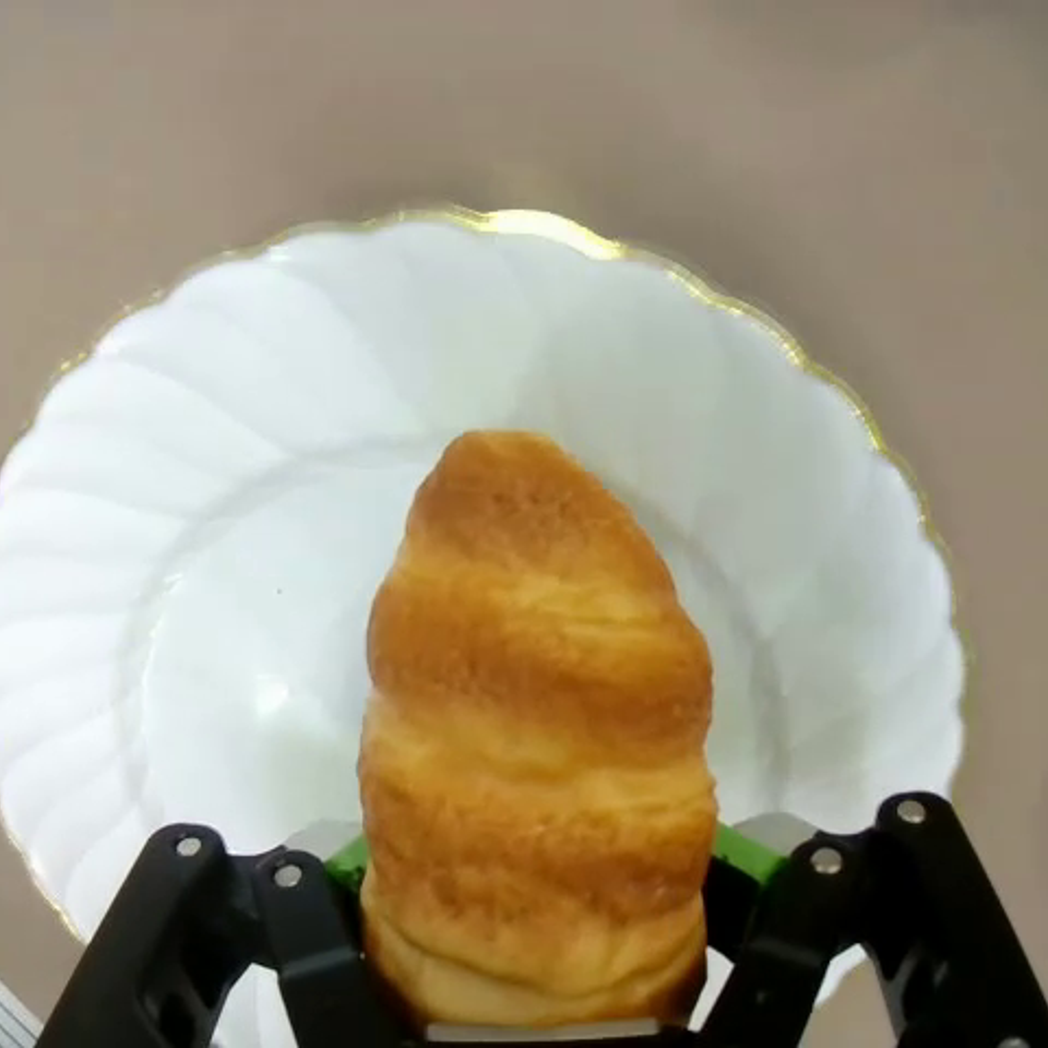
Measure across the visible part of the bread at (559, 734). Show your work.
True span ≈ 4.5 cm
Edges: (363, 731), (706, 737)
Apparent span = √((706 − 363)² + (737 − 731)²) = 343 px
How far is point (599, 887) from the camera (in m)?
0.087
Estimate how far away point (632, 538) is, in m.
0.102
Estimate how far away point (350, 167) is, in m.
0.133
